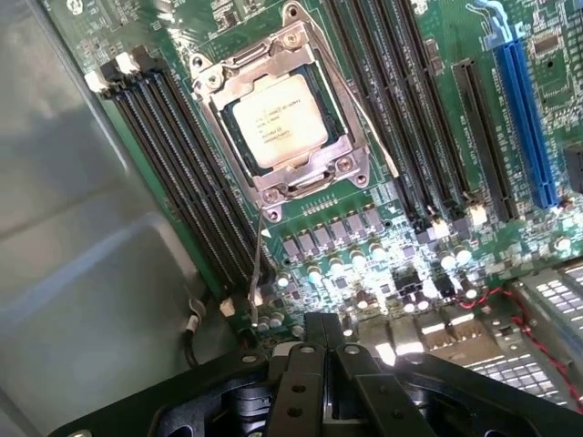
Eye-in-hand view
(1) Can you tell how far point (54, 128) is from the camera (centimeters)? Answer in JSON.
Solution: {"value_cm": 16.8}
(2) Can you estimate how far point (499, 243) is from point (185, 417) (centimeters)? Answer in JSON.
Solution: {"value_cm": 19.8}
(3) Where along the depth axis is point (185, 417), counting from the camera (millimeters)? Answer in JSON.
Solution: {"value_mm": 83}
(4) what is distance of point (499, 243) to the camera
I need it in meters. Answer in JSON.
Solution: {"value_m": 0.210}
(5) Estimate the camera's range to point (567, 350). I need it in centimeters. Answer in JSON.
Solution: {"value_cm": 17.2}
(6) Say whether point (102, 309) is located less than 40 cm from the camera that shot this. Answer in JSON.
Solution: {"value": true}
